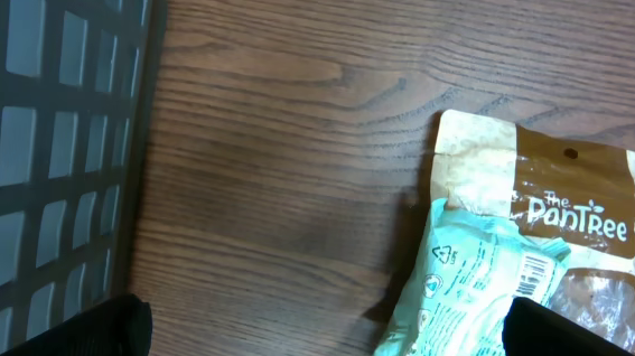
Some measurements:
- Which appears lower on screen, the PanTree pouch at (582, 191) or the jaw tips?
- The jaw tips are lower in the photo.
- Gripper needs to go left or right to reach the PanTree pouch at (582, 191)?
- My answer: right.
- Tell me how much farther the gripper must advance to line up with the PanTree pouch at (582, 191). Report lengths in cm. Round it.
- Looks like 10 cm.
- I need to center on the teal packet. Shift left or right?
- Going by the photo, right.
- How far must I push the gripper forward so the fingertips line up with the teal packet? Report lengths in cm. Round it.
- About 7 cm along the axis.
